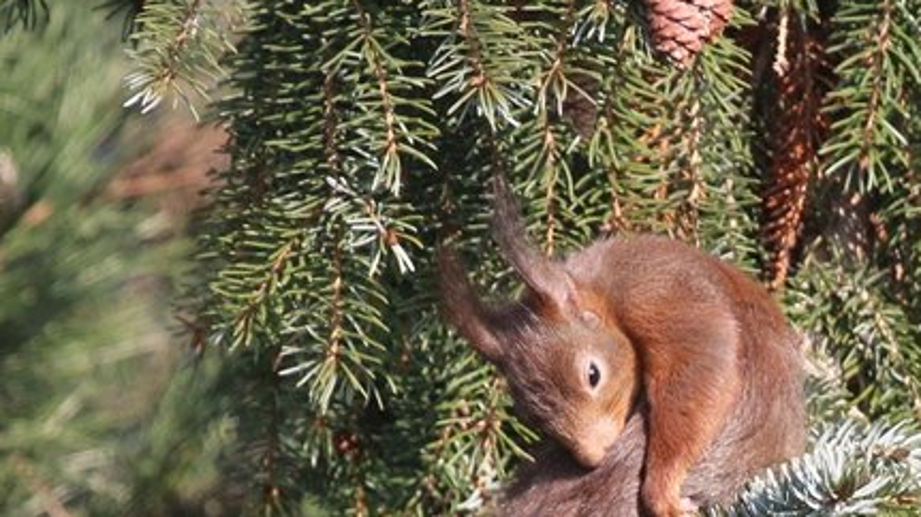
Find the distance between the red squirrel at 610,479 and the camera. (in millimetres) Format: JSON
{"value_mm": 930}
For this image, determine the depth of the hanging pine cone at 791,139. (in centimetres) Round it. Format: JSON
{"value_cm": 96}
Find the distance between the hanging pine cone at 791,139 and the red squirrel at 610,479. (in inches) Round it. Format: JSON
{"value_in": 5}
